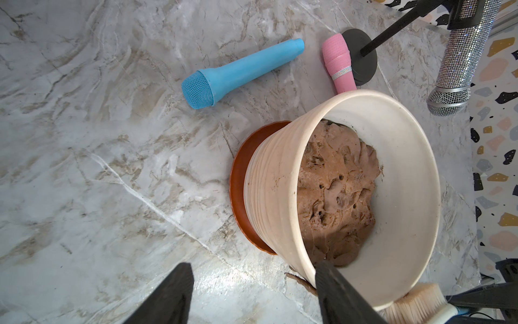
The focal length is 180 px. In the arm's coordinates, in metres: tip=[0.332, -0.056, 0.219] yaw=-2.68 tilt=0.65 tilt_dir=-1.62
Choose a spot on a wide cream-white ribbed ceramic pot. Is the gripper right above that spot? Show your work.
Wide cream-white ribbed ceramic pot: pixel (387, 268)
Spot straight below the gripper: (209, 214)
Error right in the image ≈ 0.197 m
Error up in the image ≈ -0.051 m
Image right, in the arm's axes = (cos(yaw), sin(yaw)) = (cos(-2.68), sin(-2.68)) = (-0.895, -0.445)
Image up, in the arm's axes = (-sin(yaw), cos(yaw)) = (0.445, -0.895)
Move = error right × image right + error up × image up = 0.197 × (-0.895, -0.445) + (-0.051) × (0.445, -0.895) = (-0.199, -0.042) m
Target = tip + move = (0.332, -0.056) + (-0.199, -0.042) = (0.133, -0.098) m
Length of the move = √((-0.199)² + (-0.042)²) = 0.203 m
Lined up (within 0.02 m)? 0.203 ≥ 0.02, so no
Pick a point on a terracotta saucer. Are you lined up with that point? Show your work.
Terracotta saucer: pixel (236, 182)
Spot straight below the gripper: (209, 214)
Error right in the image ≈ 0.039 m
Error up in the image ≈ 0.047 m
Image right, in the arm's axes = (cos(yaw), sin(yaw)) = (cos(-2.68), sin(-2.68)) = (-0.895, -0.445)
Image up, in the arm's axes = (-sin(yaw), cos(yaw)) = (0.445, -0.895)
Move = error right × image right + error up × image up = 0.039 × (-0.895, -0.445) + 0.047 × (0.445, -0.895) = (-0.014, -0.059) m
Target = tip + move = (0.332, -0.056) + (-0.014, -0.059) = (0.318, -0.115) m
Length of the move = √((-0.014)² + (-0.059)²) = 0.061 m
Lined up (within 0.02 m)? 0.061 ≥ 0.02, so no
